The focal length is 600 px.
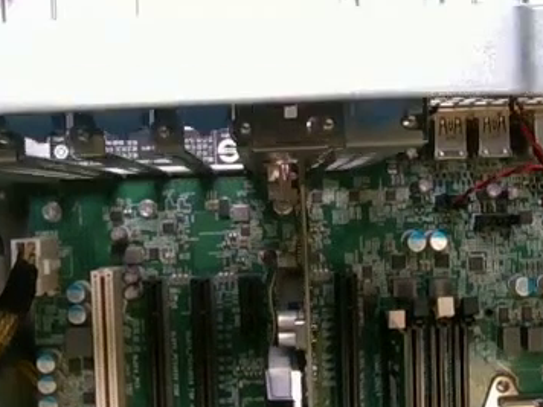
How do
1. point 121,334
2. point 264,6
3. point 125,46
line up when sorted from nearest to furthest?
point 125,46, point 121,334, point 264,6

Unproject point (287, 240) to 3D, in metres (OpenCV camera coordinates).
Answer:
(0.007, 0.016, 0.261)

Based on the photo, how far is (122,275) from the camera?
253 millimetres

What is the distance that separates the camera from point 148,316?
251mm

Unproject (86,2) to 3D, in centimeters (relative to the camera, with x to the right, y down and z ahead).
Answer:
(-8.6, -9.3, 27.6)

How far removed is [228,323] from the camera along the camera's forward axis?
26.1 cm

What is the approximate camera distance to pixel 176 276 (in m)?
0.26

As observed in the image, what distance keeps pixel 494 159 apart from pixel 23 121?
0.648ft

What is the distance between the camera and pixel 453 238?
0.26 metres

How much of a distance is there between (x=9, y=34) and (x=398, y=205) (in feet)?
0.62

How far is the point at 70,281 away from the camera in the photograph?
0.26m

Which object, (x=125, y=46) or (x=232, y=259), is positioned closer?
(x=125, y=46)

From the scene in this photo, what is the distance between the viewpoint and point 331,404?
26.0cm

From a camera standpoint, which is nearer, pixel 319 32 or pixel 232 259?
pixel 319 32

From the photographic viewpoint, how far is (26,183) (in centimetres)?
25.7

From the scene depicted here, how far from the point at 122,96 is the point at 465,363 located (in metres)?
0.21

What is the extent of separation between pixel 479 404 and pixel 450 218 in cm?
8.3
